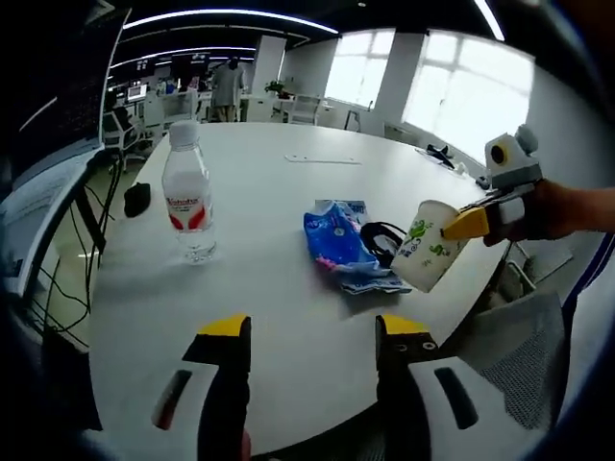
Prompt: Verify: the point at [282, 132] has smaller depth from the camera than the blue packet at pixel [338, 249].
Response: No

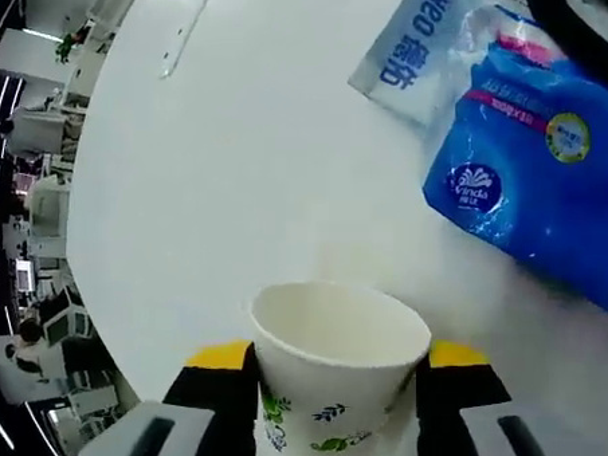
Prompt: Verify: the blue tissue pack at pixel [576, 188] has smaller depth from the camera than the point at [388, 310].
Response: Yes

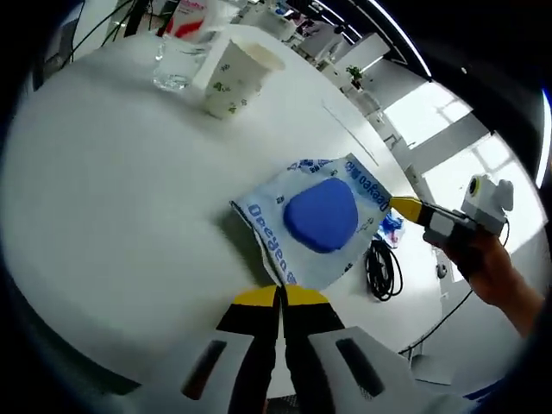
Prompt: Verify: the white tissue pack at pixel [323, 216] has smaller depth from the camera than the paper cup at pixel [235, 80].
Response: No

